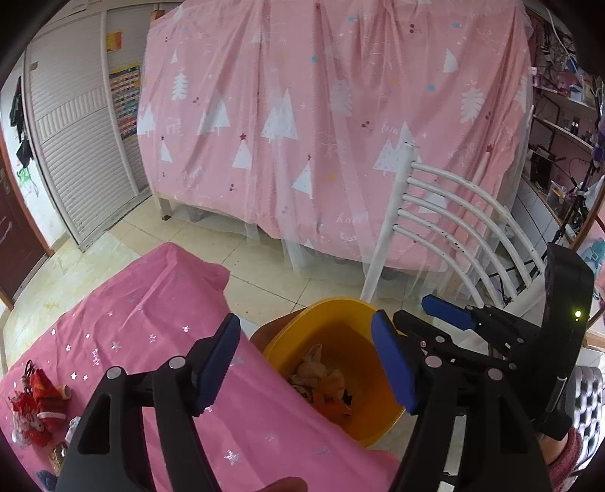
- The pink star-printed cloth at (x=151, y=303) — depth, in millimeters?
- About 226 mm
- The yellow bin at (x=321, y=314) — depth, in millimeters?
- About 383 mm
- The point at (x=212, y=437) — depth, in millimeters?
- About 138 mm
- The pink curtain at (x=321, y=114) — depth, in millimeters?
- About 757 mm
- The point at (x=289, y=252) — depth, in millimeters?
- About 1115 mm
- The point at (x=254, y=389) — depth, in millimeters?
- About 173 mm
